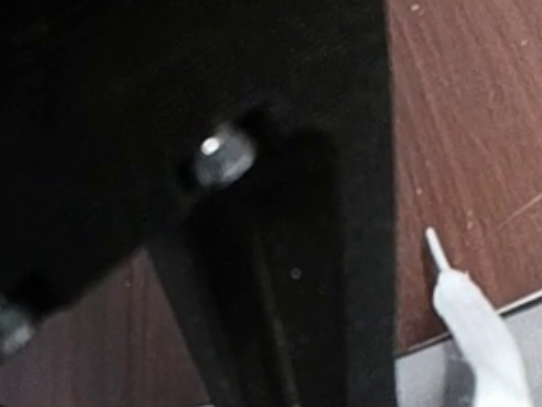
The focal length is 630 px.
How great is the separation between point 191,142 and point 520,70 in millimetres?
158

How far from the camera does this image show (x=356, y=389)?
0.061 metres

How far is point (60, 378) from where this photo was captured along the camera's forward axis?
212mm

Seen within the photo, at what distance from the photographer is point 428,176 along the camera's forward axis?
6.94 inches

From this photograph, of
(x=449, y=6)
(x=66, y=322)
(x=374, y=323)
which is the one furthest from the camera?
(x=66, y=322)

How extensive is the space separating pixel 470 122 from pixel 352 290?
133 millimetres

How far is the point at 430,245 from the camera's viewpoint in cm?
16.5

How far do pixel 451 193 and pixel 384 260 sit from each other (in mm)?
119

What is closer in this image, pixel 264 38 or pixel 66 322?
pixel 264 38

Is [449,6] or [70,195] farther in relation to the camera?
[449,6]

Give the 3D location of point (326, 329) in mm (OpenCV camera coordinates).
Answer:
(5, 12, 60)

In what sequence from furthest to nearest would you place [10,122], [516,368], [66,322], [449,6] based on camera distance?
[66,322], [449,6], [516,368], [10,122]

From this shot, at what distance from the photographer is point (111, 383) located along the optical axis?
200mm

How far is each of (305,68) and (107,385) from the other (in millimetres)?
177

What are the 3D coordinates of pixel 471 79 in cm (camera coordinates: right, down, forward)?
(6.1, -3.8, 18.3)

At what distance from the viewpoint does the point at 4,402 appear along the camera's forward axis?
0.729ft

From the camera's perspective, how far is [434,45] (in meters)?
0.194

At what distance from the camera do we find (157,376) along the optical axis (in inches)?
7.54

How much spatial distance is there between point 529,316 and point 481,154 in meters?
0.064

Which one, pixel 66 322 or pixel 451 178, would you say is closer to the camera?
pixel 451 178

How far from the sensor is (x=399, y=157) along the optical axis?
7.24 inches

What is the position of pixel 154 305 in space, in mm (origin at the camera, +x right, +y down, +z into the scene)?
(-39, 34, 204)
